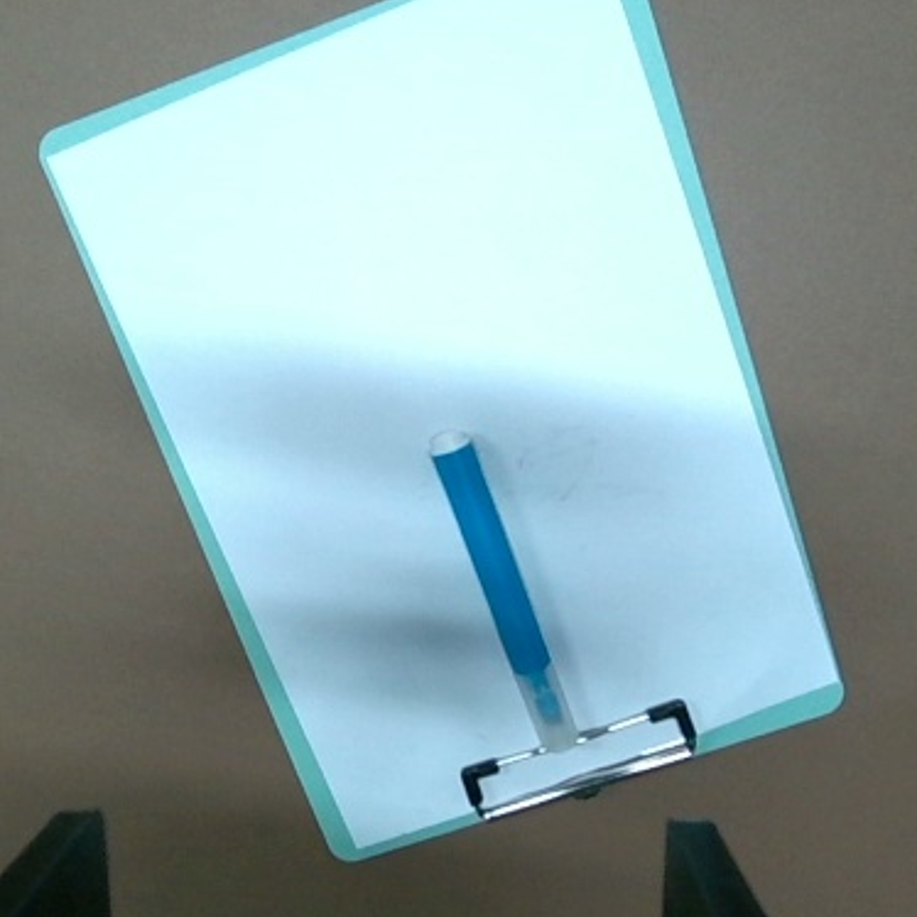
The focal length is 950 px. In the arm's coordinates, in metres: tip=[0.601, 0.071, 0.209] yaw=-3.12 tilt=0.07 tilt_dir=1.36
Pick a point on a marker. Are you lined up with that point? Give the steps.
Marker: at (494, 577)
Where the gripper would land: (432, 550)
Error right in the picture ≈ 0.024 m
Error up in the picture ≈ -0.009 m
Picture right, in the arm's axes = (cos(yaw), sin(yaw)) = (cos(-3.12), sin(-3.12)) = (-1.000, -0.022)
Picture up, in the arm's axes = (-sin(yaw), cos(yaw)) = (0.022, -1.000)
Move = error right × picture right + error up × picture up = 0.024 × (-1.000, -0.022) + (-0.009) × (0.022, -1.000) = (-0.024, 0.008) m
Goal = tip + move = (0.601, 0.071) + (-0.024, 0.008) = (0.577, 0.079) m
Length of the move = √((-0.024)² + 0.008²) = 0.025 m
Lined up (within 0.02 m)? 0.025 ≥ 0.02, so no
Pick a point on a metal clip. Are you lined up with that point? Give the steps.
Metal clip: at (582, 753)
Where the gripper would land: (432, 550)
Error right in the picture ≈ 0.060 m
Error up in the picture ≈ -0.085 m
Picture right, in the arm's axes = (cos(yaw), sin(yaw)) = (cos(-3.12), sin(-3.12)) = (-1.000, -0.022)
Picture up, in the arm's axes = (-sin(yaw), cos(yaw)) = (0.022, -1.000)
Move = error right × picture right + error up × picture up = 0.060 × (-1.000, -0.022) + (-0.085) × (0.022, -1.000) = (-0.062, 0.084) m
Goal = tip + move = (0.601, 0.071) + (-0.062, 0.084) = (0.539, 0.155) m
Length of the move = √((-0.062)² + 0.084²) = 0.104 m
Lined up (within 0.02 m)? 0.104 ≥ 0.02, so no
